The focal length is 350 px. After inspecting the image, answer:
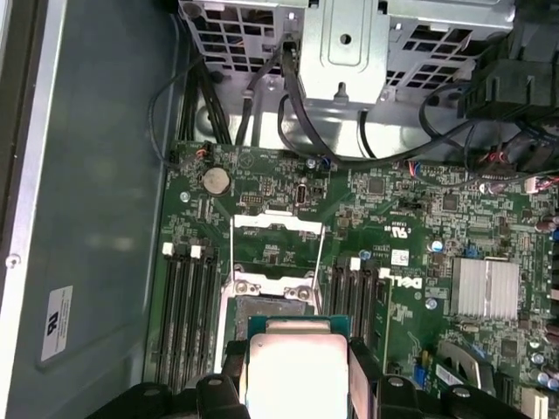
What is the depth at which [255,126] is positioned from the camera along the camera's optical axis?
0.29m

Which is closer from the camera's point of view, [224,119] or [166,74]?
[166,74]

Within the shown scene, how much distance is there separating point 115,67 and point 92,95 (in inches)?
1.16

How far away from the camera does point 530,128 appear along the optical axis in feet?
0.70

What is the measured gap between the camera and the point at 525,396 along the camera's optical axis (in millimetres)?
253

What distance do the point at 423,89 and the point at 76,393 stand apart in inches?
12.26

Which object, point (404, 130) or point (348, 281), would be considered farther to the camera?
point (404, 130)

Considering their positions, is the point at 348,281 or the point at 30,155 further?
the point at 348,281

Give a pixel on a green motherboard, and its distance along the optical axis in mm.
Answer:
(410, 219), 266 mm

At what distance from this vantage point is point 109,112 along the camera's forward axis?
18.1 centimetres

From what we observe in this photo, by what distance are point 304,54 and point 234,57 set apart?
8.7 cm

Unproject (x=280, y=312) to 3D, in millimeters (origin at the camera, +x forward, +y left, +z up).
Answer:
(257, -2, -73)

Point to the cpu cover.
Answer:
(278, 223)

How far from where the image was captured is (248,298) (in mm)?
258

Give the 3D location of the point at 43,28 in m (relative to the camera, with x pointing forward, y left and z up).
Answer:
(0.121, 0.083, 0.066)

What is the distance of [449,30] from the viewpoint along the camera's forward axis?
0.20 metres

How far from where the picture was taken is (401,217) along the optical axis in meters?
0.27

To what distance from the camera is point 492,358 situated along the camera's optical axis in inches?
10.15

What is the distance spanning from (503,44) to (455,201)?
0.364 feet
